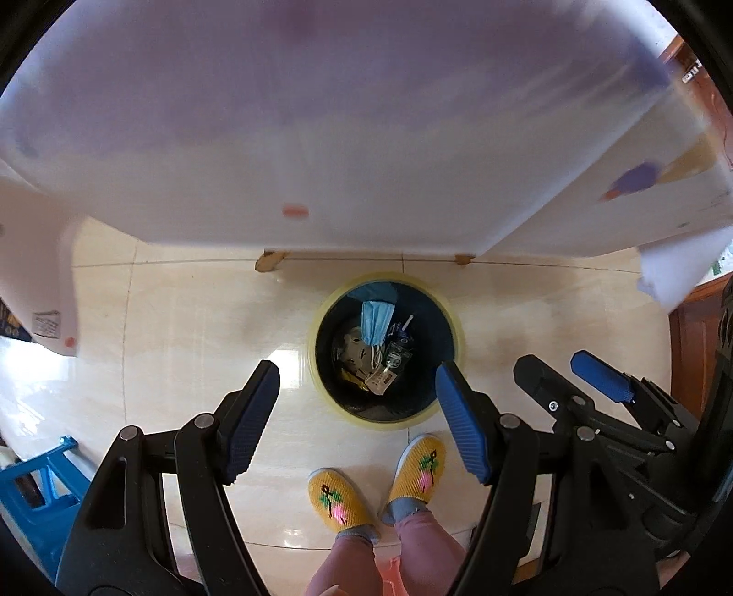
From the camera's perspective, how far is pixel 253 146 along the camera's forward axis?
0.083 m

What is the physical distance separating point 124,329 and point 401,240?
85.9 centimetres

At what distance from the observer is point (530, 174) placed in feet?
0.309

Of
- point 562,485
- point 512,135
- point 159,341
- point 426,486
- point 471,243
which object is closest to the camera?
point 562,485

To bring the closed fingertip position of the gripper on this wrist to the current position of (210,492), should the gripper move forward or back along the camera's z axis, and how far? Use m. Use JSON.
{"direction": "back", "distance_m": 0.082}

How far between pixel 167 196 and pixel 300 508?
30.31 inches

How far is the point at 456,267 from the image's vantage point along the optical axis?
0.726 m

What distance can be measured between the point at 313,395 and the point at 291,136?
64.5 centimetres

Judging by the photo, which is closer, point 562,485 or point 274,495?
point 562,485

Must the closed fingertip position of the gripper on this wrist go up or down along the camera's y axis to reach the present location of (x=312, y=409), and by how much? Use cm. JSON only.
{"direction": "down", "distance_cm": 25.6}

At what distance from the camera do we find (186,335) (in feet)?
2.079

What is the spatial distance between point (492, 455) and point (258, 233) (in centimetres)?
15.6

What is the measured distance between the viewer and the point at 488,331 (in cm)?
68.9

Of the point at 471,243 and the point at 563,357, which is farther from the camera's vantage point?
the point at 563,357

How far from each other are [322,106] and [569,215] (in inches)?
5.48

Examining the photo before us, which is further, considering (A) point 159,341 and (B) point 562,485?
(A) point 159,341

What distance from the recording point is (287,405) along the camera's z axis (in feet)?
2.066

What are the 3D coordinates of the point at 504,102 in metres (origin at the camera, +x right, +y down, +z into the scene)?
(0.043, -0.056, 0.062)

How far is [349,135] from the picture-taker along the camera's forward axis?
82 millimetres

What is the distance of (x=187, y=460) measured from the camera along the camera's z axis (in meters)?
0.056

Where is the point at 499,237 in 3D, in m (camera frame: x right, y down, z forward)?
(0.088, -0.033, 0.160)

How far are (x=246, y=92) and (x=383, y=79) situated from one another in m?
0.038

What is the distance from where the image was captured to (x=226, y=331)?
648 millimetres

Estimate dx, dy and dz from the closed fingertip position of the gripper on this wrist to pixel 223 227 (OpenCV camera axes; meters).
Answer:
(-0.077, -0.070, 0.014)

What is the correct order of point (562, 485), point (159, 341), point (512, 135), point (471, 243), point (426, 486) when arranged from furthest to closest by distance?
point (159, 341)
point (426, 486)
point (471, 243)
point (512, 135)
point (562, 485)

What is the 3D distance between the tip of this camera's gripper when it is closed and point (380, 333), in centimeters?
44.5

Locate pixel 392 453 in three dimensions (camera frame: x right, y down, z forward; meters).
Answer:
(0.083, 0.415, 0.624)
